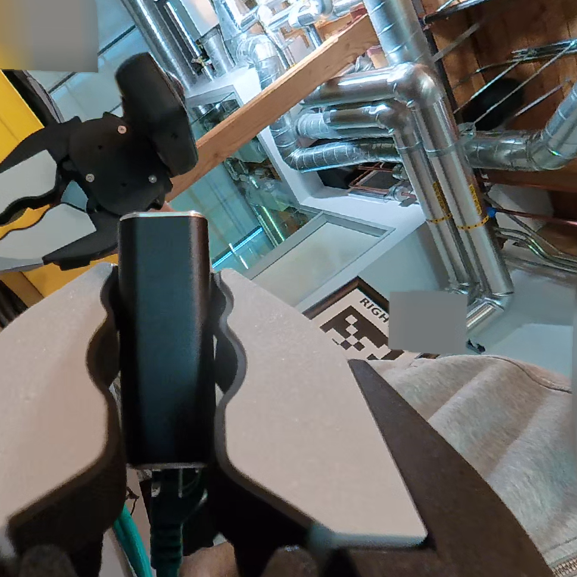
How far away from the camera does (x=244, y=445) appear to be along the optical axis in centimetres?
7.5

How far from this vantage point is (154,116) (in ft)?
0.80

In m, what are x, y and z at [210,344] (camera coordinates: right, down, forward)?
(-0.019, 0.013, 0.111)

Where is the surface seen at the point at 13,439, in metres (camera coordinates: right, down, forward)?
(-0.044, 0.024, 0.067)

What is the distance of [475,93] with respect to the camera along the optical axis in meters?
3.71

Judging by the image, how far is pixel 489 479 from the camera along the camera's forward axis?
0.39 m

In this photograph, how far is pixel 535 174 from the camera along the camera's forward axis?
3.21 m

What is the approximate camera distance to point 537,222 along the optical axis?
3677 millimetres

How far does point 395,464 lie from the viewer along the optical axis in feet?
0.25

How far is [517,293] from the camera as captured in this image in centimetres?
364.9

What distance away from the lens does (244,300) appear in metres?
0.11
